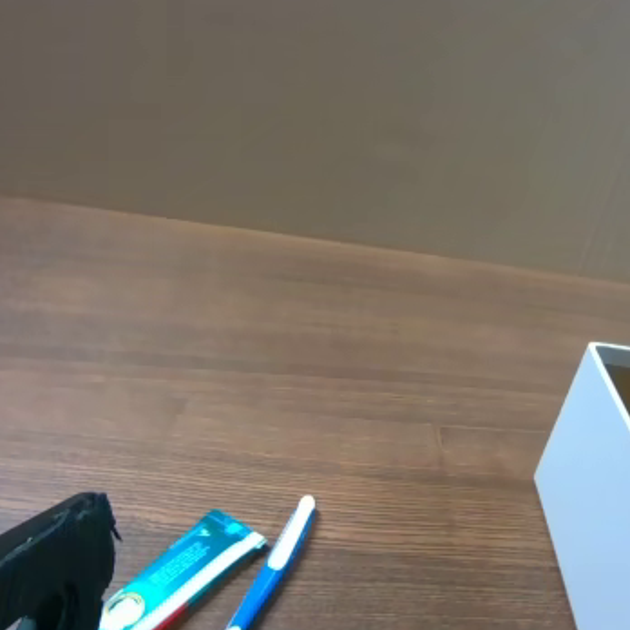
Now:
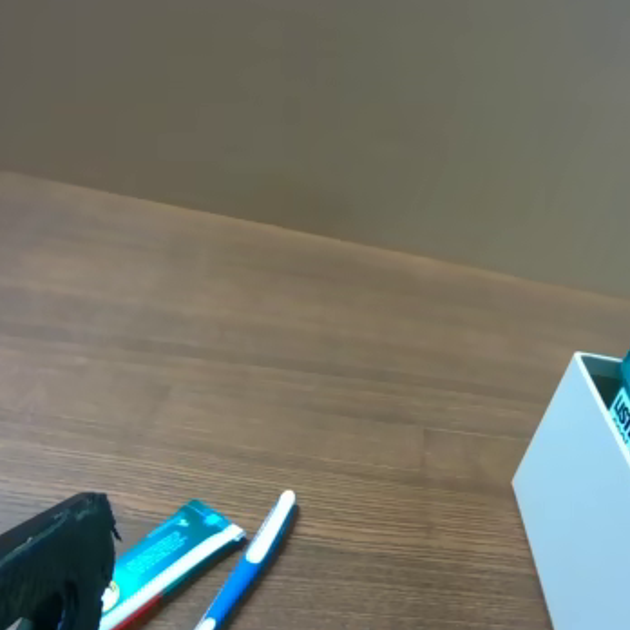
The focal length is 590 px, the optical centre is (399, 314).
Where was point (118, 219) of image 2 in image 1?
[127, 237]
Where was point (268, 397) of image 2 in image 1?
[283, 404]
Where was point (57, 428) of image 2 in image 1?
[77, 446]
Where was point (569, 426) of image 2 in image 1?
[586, 419]
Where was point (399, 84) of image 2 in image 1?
[396, 84]
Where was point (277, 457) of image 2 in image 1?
[295, 463]
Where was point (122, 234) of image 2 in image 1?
[131, 251]
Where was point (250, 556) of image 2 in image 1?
[272, 563]
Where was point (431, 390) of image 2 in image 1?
[446, 387]
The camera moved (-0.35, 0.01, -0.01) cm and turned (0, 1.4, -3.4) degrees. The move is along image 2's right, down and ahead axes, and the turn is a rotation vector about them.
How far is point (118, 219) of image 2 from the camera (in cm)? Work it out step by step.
In image 1: (127, 237)
Lens distortion: small
Corrected for the turn = (127, 237) rotated by (0, -1.4, 3.4) degrees = (114, 219)
Shift in x = 114 − 118 = -4 px, too small to triangulate
Depth by eye ≈ 53.3 cm
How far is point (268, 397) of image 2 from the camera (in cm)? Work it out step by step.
In image 1: (283, 404)
Lens distortion: small
Corrected for the turn = (283, 404) rotated by (0, -1.4, 3.4) degrees = (263, 397)
Shift in x = 263 − 268 = -5 px, too small to triangulate
Depth by eye ≈ 37.7 cm
